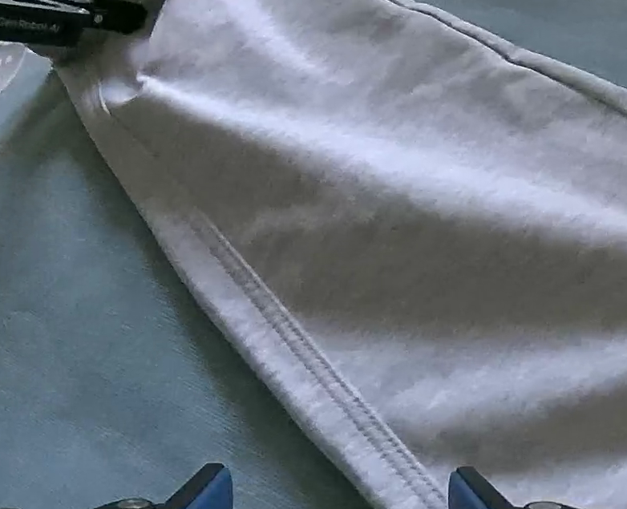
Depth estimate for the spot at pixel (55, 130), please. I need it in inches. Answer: 13.2 in.
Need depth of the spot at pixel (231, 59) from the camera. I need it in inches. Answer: 11.5 in.
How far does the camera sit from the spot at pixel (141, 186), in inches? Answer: 10.8 in.
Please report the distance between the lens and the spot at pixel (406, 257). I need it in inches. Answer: 8.6 in.
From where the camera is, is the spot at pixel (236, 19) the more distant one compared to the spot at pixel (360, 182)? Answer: Yes.
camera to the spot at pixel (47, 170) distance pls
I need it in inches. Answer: 12.5 in.
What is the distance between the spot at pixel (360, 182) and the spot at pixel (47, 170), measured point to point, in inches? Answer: 7.5 in.
